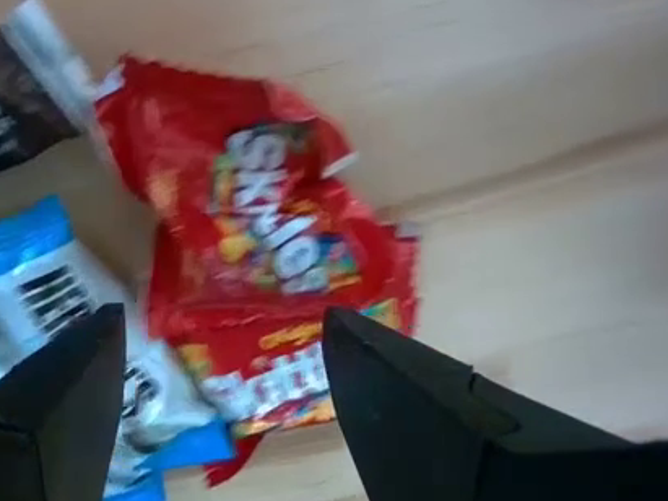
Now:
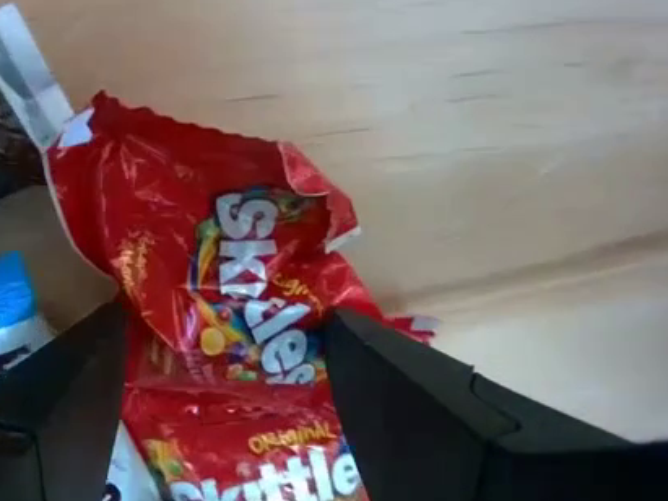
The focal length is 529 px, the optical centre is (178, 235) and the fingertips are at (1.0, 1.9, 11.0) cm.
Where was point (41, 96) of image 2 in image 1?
[62, 67]
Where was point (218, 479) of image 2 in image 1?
[240, 371]
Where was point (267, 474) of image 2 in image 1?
[280, 365]
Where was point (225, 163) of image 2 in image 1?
[232, 104]
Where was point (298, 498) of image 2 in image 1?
[306, 384]
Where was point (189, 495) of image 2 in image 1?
[216, 387]
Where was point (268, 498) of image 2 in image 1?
[281, 386]
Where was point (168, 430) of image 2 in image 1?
[199, 337]
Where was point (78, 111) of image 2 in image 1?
[107, 70]
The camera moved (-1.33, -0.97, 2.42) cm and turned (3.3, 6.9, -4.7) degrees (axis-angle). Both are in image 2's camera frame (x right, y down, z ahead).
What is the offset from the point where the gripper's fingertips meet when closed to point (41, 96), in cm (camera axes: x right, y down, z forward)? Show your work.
Match in image 1: (62, 67)
Lens distortion: small
With the camera's turn undone = (62, 67) rotated by (-3.3, -6.9, 4.7) degrees = (9, 83)
Shift in x = 9 - 41 = -32 px
Pixels from centre = 9 - 178 = -169 px
Depth = (focal length * move right - pixels from centre * move ahead) / shift = (529 * (-1.33) - (-169) * 2.42) / (-32) = (-703.57 - (-408.98)) / (-32) = -294.59 / (-32) = 9.2 cm
Right of the camera = (x - centre x) * depth / focal length = (41 - 178) * 9.2 / 529 = -2.4 cm
Down from the camera = (y - centre y) * depth / focal length = (96 - 235) * 9.2 / 529 = -2.4 cm
Offset = (right, down, depth) - fingertips = (-2.4, -2.4, 9.2) - (1.0, 1.9, 11.0) = (-3.4, -4.3, -1.8) cm
Between the fingers? no
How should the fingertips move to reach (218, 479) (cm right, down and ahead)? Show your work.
Match in image 1: (240, 371)
Lens distortion: small
With the camera's turn undone = (240, 371) rotated by (-3.3, -6.9, 4.7) degrees = (164, 405)
Shift in y = 405 - 479 = -74 px
Pixels from centre = 405 - 235 = 170 px
Depth = (focal length * move down - pixels from centre * move ahead) / shift = (529 * (-0.97) - 170 * 2.42) / (-74) = (-513.13 - 411.4) / (-74) = -924.53 / (-74) = 12.5 cm
Right of the camera = (x - centre x) * depth / focal length = (218 - 178) * 12.5 / 529 = 0.9 cm
Down from the camera = (y - centre y) * depth / focal length = (479 - 235) * 12.5 / 529 = 5.8 cm
Offset = (right, down, depth) - fingertips = (0.9, 5.8, 12.5) - (1.0, 1.9, 11.0) = (-0.1, 3.9, 1.5) cm
Between the fingers? no
